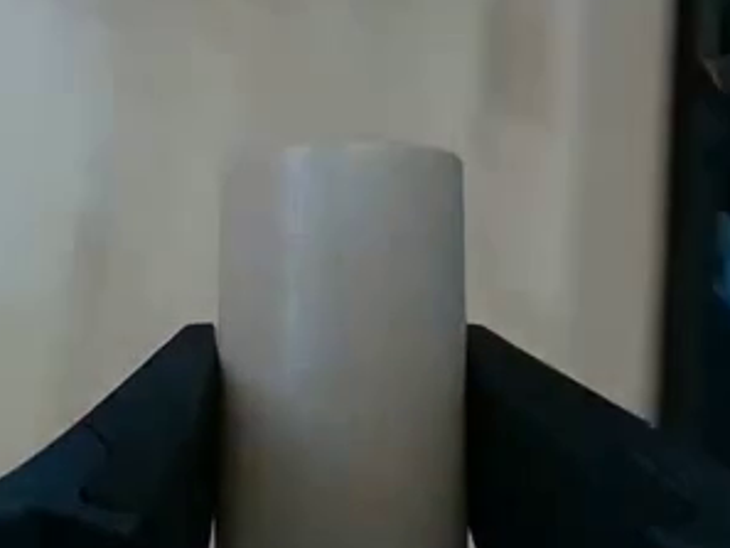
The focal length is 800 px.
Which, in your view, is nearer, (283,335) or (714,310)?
(283,335)

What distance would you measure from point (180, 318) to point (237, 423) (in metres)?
0.176

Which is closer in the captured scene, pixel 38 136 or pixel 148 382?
pixel 148 382

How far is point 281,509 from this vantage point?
0.086 meters

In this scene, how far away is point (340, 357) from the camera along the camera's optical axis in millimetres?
87

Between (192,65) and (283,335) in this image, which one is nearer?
(283,335)

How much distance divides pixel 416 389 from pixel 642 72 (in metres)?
0.303

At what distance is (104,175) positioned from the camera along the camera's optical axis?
0.251m

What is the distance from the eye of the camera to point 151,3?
0.262 meters

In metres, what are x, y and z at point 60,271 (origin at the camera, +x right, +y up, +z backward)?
(-0.097, 0.001, -0.243)

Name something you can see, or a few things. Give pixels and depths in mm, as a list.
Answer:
- pale yellow cylinder block [342, 259]: 88 mm

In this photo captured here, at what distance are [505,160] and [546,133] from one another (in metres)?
0.024

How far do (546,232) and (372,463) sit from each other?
9.91 inches

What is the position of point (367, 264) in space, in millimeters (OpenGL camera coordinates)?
(0, 1, -88)

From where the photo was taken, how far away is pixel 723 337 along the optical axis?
1.160 ft

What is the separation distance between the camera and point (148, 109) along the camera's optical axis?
259 mm

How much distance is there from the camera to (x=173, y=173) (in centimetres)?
26.2

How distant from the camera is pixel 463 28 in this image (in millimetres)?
316
